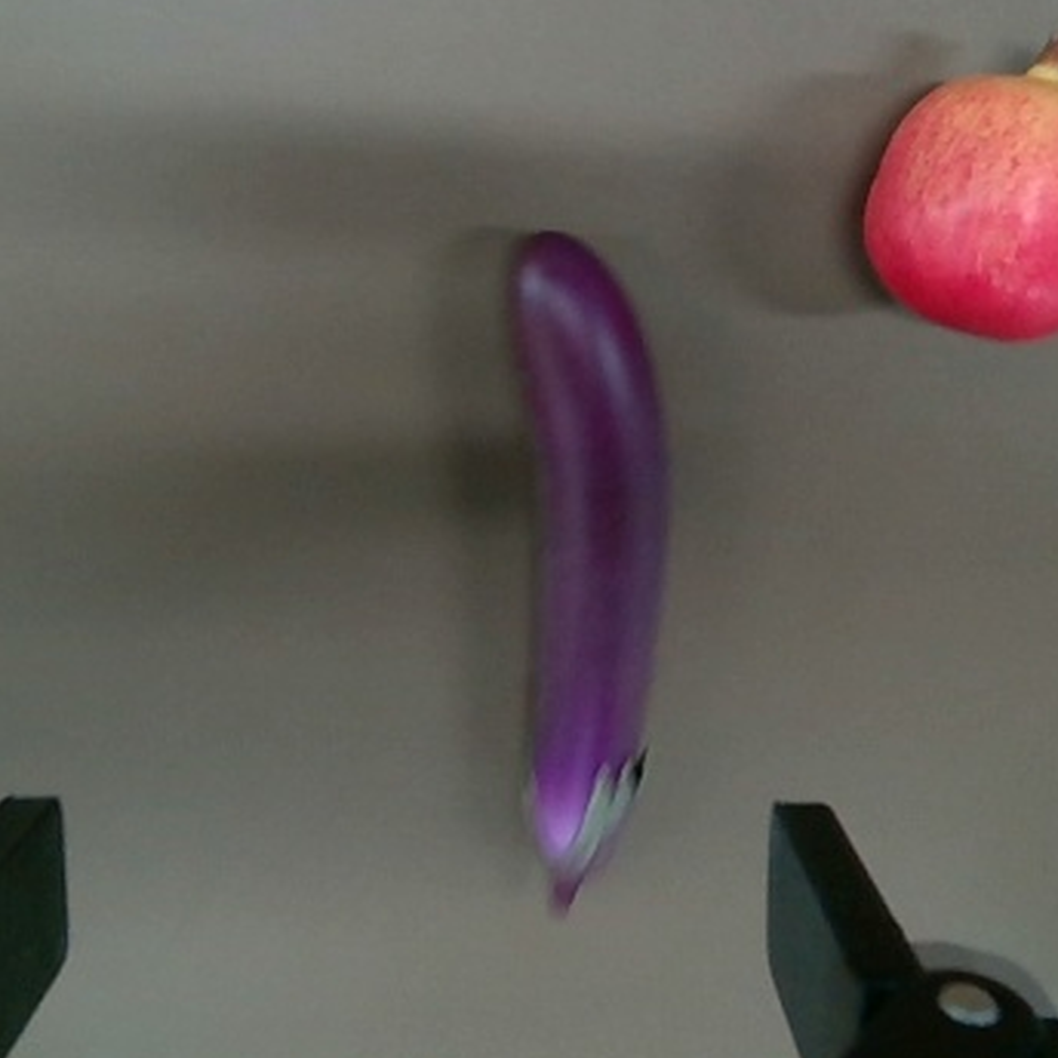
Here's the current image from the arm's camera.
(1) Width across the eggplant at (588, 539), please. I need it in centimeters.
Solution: 4.0
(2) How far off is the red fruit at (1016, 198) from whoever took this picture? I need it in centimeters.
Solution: 31.7
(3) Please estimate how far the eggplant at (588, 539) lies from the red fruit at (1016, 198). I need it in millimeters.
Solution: 155
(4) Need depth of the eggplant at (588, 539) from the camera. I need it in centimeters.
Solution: 36.6
